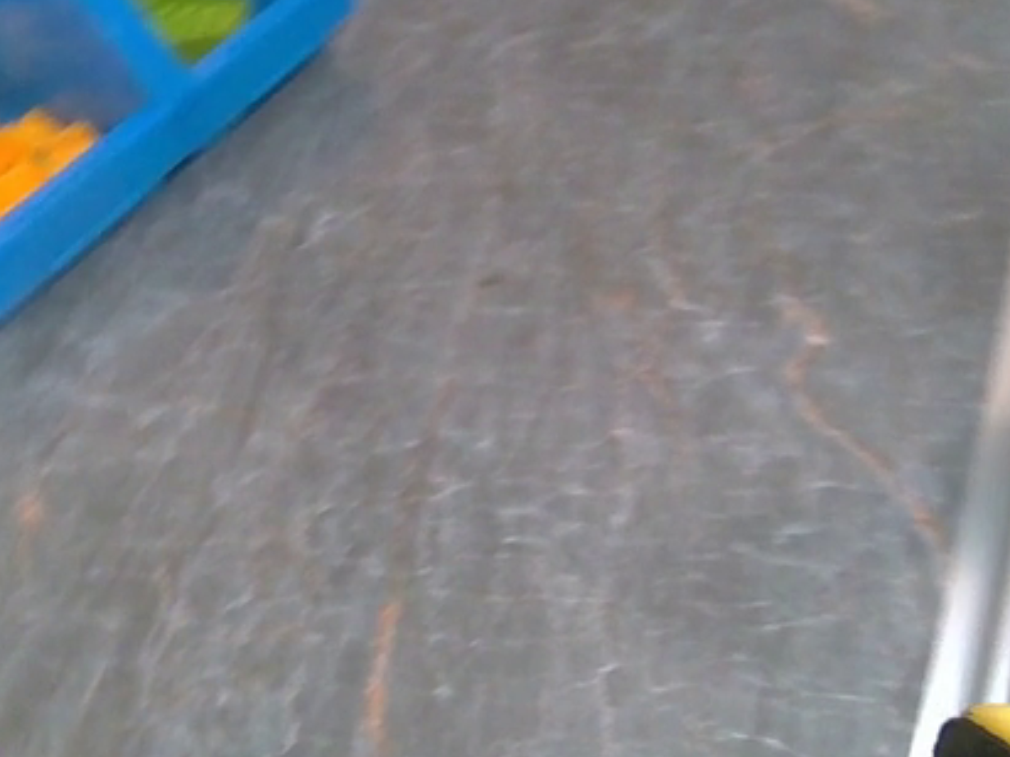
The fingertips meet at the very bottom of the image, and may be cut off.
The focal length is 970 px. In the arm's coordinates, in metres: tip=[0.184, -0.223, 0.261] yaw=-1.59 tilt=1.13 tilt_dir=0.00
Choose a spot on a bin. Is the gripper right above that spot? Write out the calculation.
Bin: at (47, 269)
Where the gripper would land: below the image
Error right in the image ≈ -0.216 m
Error up in the image ≈ 0.312 m
Image right, in the arm's axes = (cos(yaw), sin(yaw)) = (cos(-1.59), sin(-1.59)) = (-0.019, -1.000)
Image up, in the arm's axes = (-sin(yaw), cos(yaw)) = (1.000, -0.019)
Move = error right × image right + error up × image up = -0.216 × (-0.019, -1.000) + 0.312 × (1.000, -0.019) = (0.316, 0.210) m
Target = tip + move = (0.184, -0.223) + (0.316, 0.210) = (0.500, -0.013) m
Length of the move = √(0.316² + 0.210²) = 0.379 m
Lined up (within 0.02 m)? 0.379 ≥ 0.02, so no
